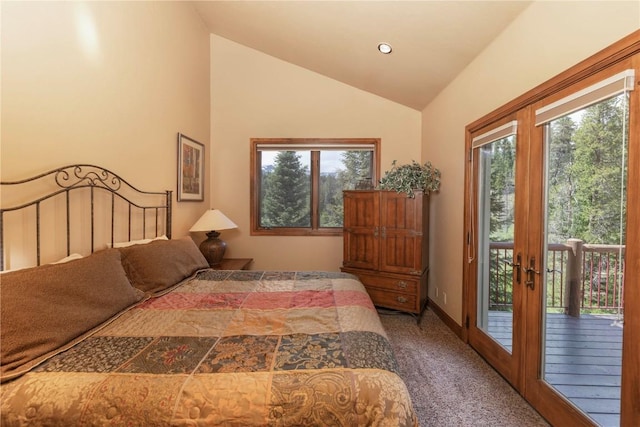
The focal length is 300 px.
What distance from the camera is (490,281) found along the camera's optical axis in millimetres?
2521

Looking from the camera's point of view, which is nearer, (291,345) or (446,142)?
(291,345)

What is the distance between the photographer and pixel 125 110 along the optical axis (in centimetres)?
238

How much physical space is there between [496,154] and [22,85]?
3184 mm

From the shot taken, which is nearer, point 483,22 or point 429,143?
point 483,22

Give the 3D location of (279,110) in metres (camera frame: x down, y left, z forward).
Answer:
(-1.43, 0.56, 4.13)

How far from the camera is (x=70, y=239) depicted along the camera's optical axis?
1.94 metres

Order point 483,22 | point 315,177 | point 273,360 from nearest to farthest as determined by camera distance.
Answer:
point 273,360 → point 483,22 → point 315,177

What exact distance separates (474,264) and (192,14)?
4.09m

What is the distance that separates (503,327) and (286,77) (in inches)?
150

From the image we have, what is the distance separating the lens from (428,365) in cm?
245

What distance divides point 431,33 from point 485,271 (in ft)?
6.77

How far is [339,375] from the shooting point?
109 centimetres

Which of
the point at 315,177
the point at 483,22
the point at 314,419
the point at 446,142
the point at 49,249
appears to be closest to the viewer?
the point at 314,419

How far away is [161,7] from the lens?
2848 millimetres

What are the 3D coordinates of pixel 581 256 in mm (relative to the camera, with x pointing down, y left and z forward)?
(239, -1452, 1648)

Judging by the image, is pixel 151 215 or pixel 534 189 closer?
pixel 534 189

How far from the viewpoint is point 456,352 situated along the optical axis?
8.73 feet

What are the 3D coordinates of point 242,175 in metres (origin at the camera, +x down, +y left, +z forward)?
(-0.53, 1.09, 4.17)

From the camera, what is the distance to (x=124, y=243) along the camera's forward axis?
2.34m

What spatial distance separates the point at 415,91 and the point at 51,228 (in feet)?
11.9

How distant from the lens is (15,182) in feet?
5.08

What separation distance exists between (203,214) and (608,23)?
3.85 metres
